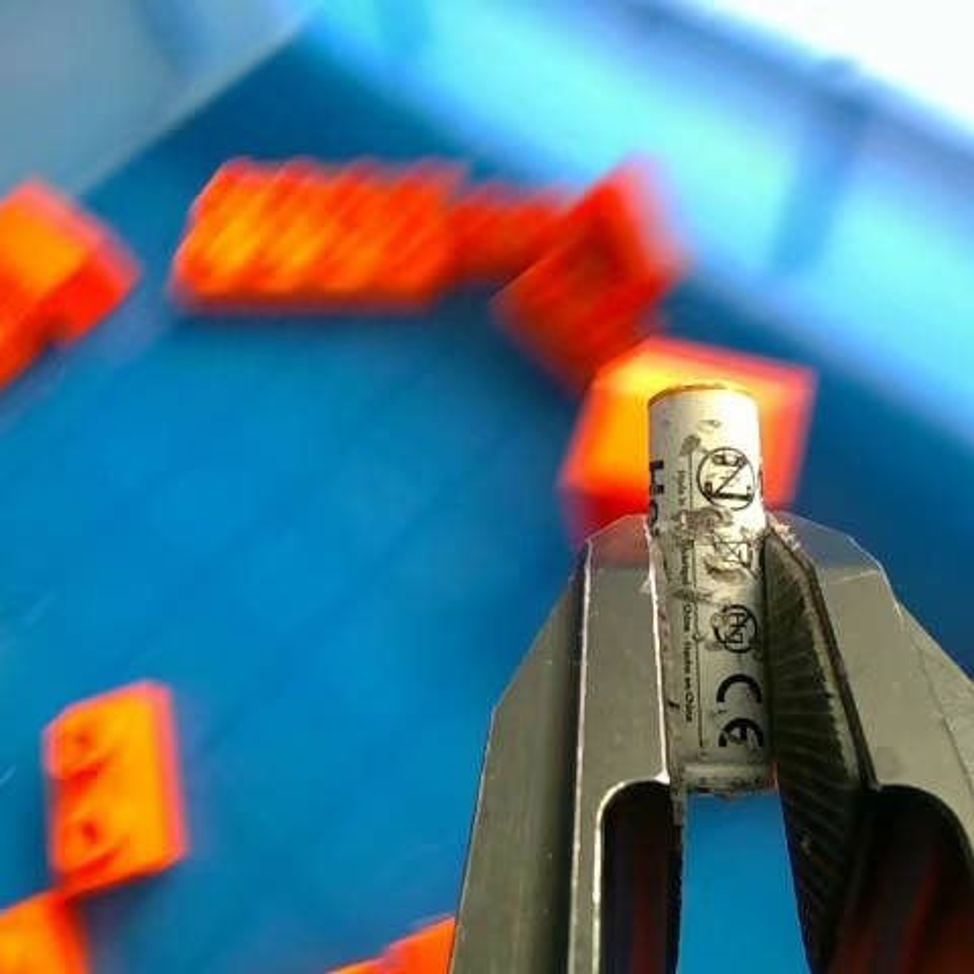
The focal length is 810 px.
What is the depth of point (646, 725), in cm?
6.2
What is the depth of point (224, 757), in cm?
14.3
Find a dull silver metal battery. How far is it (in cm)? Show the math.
Position in the image: (707, 589)
Edges: (705, 386), (714, 789)
Size in pixels = sqrt((714 - 705)**2 + (789 - 386)**2) = 403 px
Real size ~ 4.9 cm
Distance = focal length * real size / size in pixels = 810 * 4.9 / 403 = 9.8 cm
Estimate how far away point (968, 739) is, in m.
0.062
